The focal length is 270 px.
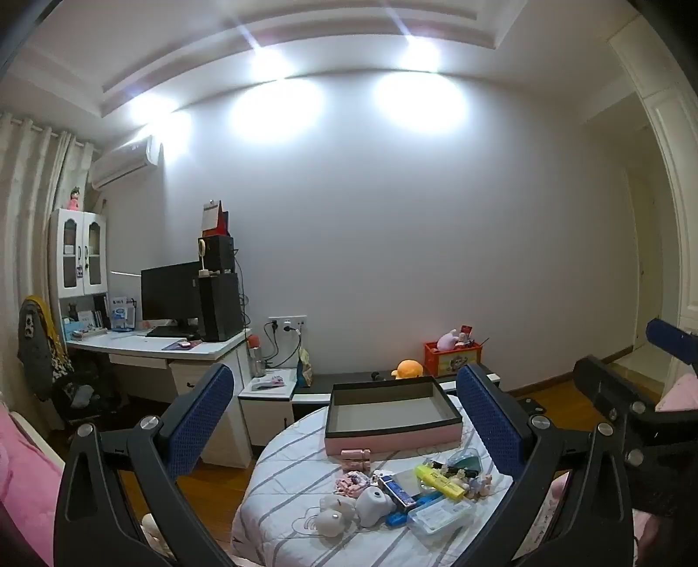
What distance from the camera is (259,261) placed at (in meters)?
1.620

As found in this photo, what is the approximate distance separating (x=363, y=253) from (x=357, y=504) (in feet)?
4.628

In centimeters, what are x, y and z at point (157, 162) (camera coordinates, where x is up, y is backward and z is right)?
(98.9, -159.7, -147.0)

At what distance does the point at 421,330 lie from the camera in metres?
1.630

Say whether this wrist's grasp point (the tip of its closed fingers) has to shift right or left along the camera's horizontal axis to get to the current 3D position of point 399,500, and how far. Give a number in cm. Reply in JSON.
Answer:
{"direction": "right", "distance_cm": 8.3}

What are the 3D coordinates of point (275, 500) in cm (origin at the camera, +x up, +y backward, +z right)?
(-34.7, -32.5, -10.8)

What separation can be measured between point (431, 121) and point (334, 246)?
3.683 feet

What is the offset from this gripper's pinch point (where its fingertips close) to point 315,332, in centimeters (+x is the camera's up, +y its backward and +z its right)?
(-24.4, -151.0, -16.6)

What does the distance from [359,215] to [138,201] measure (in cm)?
176.1

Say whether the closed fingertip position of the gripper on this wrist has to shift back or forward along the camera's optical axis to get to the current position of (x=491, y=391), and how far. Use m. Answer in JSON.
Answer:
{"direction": "back", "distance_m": 0.053}

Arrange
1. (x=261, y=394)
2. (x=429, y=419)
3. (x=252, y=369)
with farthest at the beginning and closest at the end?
(x=252, y=369) > (x=261, y=394) > (x=429, y=419)

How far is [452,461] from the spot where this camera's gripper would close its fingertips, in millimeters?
417

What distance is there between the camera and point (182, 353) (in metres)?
1.117

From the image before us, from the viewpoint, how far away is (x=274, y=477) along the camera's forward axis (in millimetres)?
387

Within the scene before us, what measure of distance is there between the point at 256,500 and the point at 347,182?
1.613 m

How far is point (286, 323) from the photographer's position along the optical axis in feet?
5.345

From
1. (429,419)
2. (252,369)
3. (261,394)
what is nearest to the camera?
(429,419)

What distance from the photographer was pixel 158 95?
4.216 feet

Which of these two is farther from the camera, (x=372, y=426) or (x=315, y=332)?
(x=315, y=332)

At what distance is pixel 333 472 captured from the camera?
0.406 metres

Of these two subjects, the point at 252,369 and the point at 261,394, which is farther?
the point at 252,369

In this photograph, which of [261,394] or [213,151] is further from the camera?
[213,151]

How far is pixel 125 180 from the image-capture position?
1611mm

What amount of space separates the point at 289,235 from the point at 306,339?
650mm

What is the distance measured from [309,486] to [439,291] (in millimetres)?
1449

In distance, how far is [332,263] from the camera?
1612mm

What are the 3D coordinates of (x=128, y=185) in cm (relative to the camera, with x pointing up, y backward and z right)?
(85.9, -161.4, -180.4)
